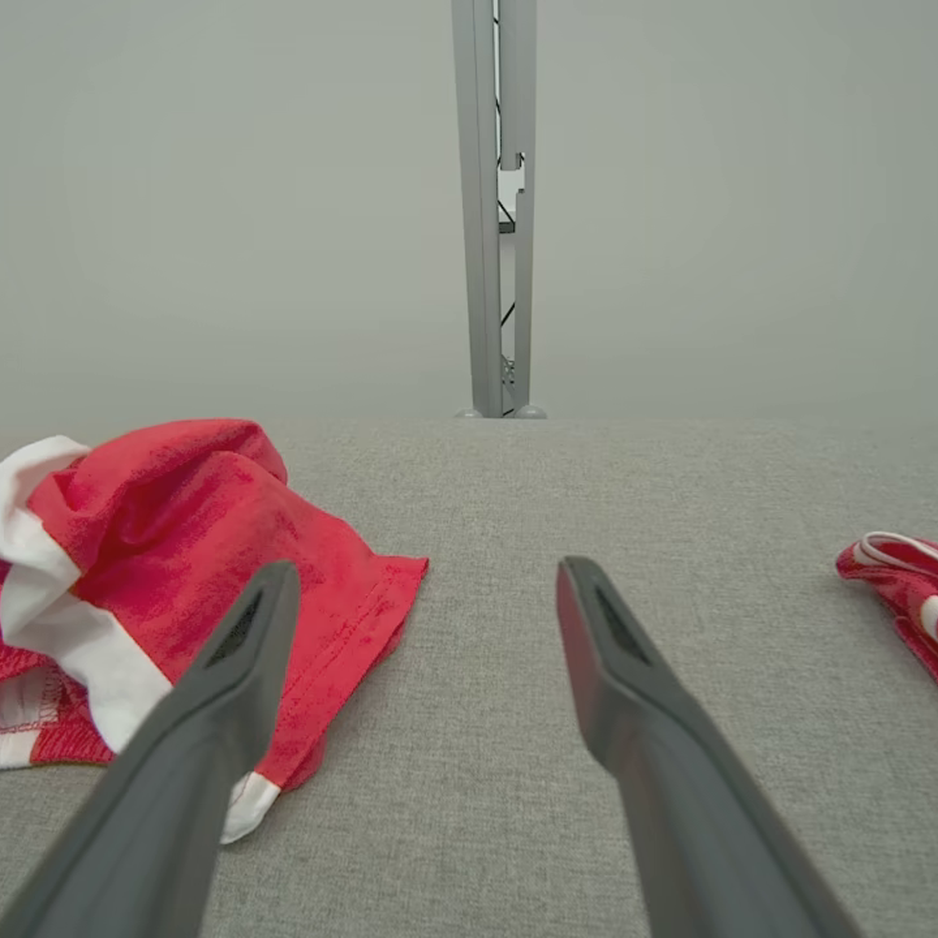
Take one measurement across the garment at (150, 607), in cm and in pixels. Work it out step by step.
Physical size ≈ 15.2 cm
Endpoints: (26, 765), (276, 450)
Apparent size = √((276 - 26)² + (765 - 450)²) = 402 px
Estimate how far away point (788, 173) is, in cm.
60.0
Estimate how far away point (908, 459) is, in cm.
38.0
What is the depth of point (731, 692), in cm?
23.6
